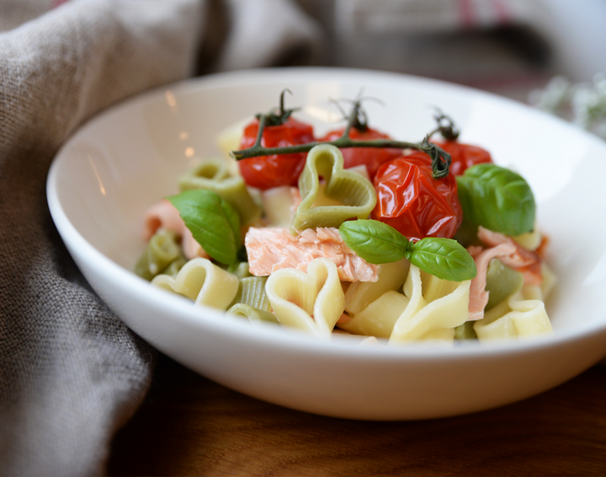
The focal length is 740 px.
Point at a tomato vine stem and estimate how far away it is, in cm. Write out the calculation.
Position in the image: (347, 142)
Opposite edges: (231, 151), (449, 154)
Apparent size = sqrt((449 - 231)^2 + (154 - 151)^2) = 218 px
Actual size: about 7.5 cm
Distance = focal length * actual size / apparent size = 740 * 7.5 / 218 = 25.5 cm
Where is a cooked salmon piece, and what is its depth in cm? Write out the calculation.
Position in the image: (303, 252)
Opposite edges: (244, 243), (377, 265)
Apparent size = sqrt((377 - 244)^2 + (265 - 243)^2) = 135 px
Actual size: about 4.5 cm
Distance = focal length * actual size / apparent size = 740 * 4.5 / 135 = 24.7 cm
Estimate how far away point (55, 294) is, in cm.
24.7
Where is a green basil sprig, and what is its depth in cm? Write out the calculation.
Position in the image: (400, 248)
Opposite edges: (339, 231), (475, 268)
Apparent size = sqrt((475 - 339)^2 + (268 - 231)^2) = 141 px
Actual size: about 4.4 cm
Distance = focal length * actual size / apparent size = 740 * 4.4 / 141 = 23.1 cm
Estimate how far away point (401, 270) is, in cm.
25.4
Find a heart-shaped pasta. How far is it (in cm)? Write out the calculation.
Position in the image: (334, 190)
Opposite edges: (326, 144), (336, 227)
Apparent size = sqrt((336 - 326)^2 + (227 - 144)^2) = 84 px
Actual size: about 2.8 cm
Distance = focal length * actual size / apparent size = 740 * 2.8 / 84 = 24.7 cm
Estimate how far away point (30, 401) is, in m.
0.222
